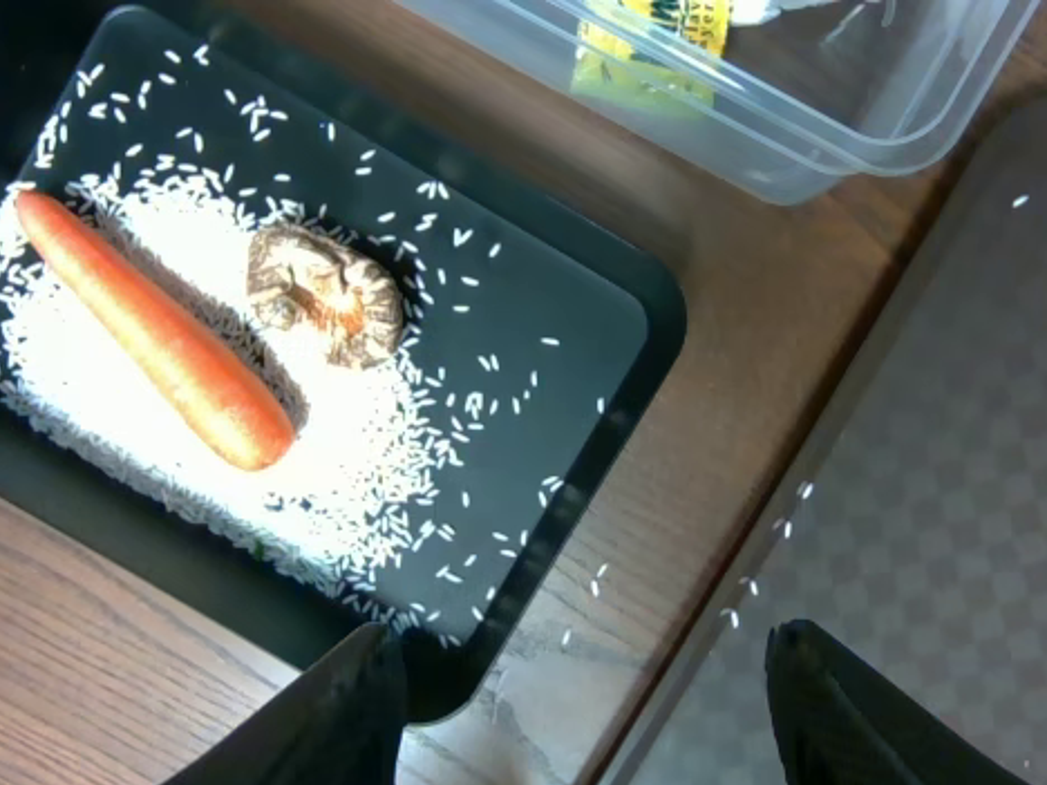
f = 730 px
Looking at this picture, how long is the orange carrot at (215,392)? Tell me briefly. Looks like 13.9 centimeters.
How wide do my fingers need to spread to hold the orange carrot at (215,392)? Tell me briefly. About 2.4 centimeters, judging by the image.
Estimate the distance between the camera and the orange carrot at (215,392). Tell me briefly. Close to 26.1 centimeters.
